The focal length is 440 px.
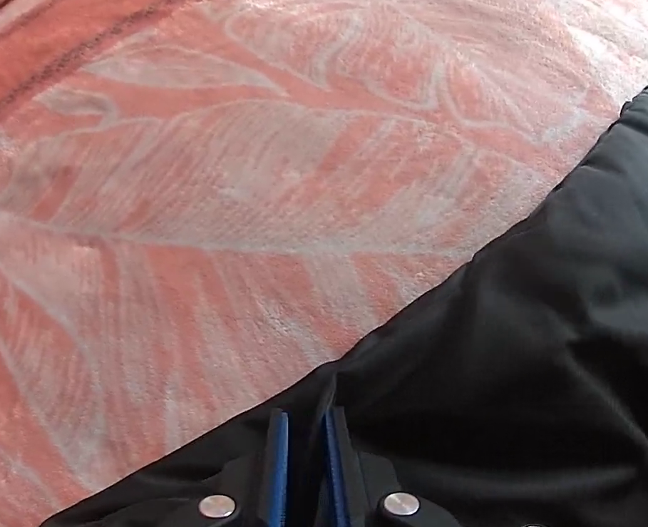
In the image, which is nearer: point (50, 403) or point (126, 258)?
point (50, 403)

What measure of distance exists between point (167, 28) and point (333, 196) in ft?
0.530

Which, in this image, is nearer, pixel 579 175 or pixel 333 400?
pixel 333 400

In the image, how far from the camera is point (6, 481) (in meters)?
0.121

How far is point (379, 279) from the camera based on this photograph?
0.162m

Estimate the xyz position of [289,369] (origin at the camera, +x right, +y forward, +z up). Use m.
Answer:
(-0.012, 0.146, -0.036)

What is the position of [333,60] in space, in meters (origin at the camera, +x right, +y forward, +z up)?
(0.006, 0.214, 0.107)

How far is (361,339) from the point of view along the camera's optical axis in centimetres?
15.1

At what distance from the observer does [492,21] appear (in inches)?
9.79

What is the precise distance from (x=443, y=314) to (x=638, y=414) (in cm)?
7.5

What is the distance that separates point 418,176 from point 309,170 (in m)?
0.046

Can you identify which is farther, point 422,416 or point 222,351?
point 222,351

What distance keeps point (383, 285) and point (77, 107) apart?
186mm

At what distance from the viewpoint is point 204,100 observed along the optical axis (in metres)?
0.199

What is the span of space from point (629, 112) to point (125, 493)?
0.289 m

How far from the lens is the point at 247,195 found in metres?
0.175

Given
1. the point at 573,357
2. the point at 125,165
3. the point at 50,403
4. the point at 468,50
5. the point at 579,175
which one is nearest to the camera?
the point at 573,357

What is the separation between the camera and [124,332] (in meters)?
0.149

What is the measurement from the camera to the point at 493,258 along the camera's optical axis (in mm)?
140

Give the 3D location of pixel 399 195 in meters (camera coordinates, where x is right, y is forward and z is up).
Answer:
(0.031, 0.178, 0.028)

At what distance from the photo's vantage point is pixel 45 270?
6.31 inches

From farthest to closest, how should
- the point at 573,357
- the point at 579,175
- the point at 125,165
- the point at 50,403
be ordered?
the point at 125,165, the point at 579,175, the point at 50,403, the point at 573,357

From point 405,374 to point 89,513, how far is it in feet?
0.376
